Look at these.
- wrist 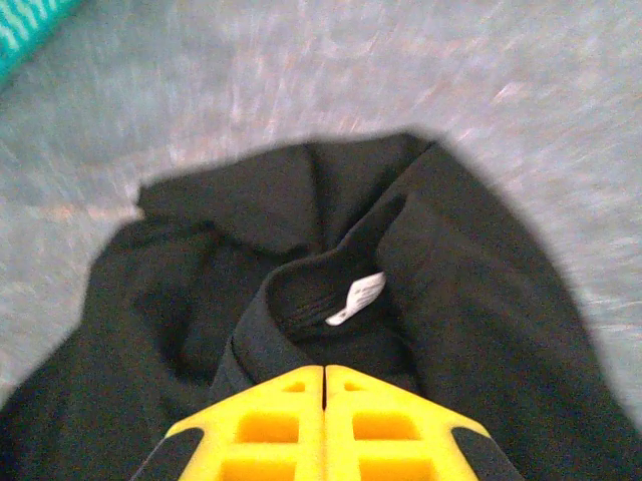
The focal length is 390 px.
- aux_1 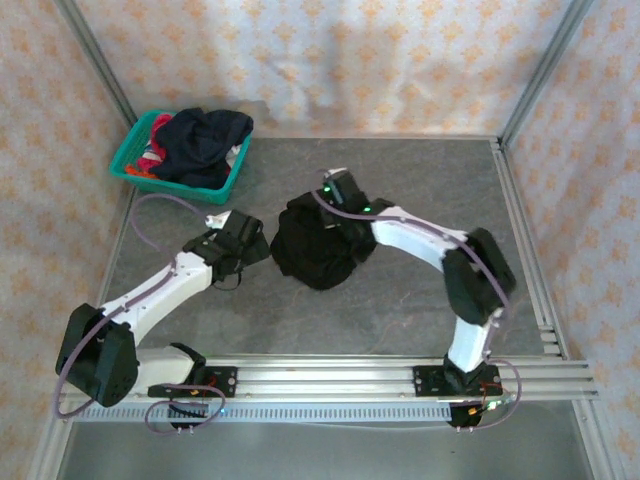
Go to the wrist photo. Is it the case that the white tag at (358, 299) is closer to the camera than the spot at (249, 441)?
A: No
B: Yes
A: No
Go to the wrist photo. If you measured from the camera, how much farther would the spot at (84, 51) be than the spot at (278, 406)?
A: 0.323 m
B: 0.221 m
B: 0.221 m
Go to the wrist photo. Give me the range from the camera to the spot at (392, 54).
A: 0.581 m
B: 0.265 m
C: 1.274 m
B: 0.265 m
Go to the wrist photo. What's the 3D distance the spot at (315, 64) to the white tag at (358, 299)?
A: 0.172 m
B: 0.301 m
A: 0.172 m
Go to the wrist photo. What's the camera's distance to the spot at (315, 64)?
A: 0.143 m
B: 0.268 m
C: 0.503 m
B: 0.268 m
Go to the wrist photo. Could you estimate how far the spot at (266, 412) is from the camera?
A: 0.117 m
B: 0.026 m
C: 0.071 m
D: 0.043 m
C: 0.071 m
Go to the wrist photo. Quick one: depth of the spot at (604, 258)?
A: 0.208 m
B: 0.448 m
A: 0.208 m
